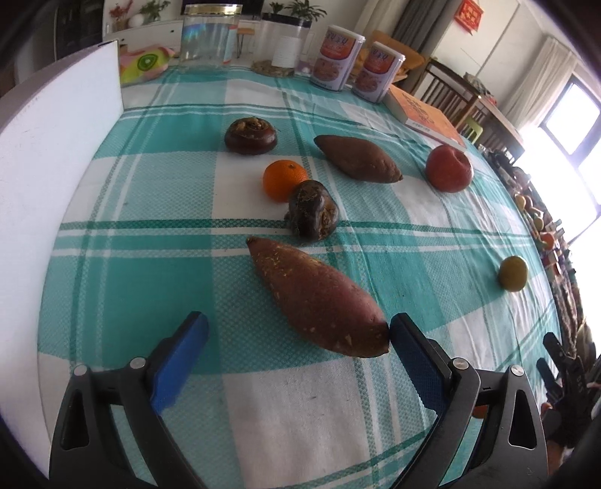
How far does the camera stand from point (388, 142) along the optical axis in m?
0.28

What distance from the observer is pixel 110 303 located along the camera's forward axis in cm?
10.3

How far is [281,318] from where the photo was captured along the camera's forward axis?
13.2 centimetres

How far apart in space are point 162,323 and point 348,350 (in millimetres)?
102

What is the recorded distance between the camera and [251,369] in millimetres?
112

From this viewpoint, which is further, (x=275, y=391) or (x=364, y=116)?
(x=364, y=116)

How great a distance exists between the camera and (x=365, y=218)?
19.2 centimetres

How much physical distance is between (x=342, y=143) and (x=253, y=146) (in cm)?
8.1

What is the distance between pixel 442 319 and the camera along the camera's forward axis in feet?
0.54

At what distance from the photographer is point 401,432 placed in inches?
4.29

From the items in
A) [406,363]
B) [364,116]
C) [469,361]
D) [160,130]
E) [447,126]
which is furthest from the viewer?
[447,126]

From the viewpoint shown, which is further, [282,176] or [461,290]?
[461,290]

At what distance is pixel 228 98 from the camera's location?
0.24 metres

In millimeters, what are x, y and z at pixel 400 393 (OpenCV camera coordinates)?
(70, 98, 124)

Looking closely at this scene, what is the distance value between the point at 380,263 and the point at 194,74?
0.37 meters

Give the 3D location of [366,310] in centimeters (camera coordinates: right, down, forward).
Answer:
(3.4, 3.1, 10.9)

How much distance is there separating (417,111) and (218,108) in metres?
0.38

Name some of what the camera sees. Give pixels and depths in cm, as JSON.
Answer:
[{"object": "checked tablecloth", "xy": [150, 286], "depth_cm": 11.7}, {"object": "red apple", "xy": [449, 168], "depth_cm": 23.1}, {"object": "large sweet potato", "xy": [316, 300], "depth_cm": 11.0}, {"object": "dark knobbly fruit", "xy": [313, 214], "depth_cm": 14.0}]
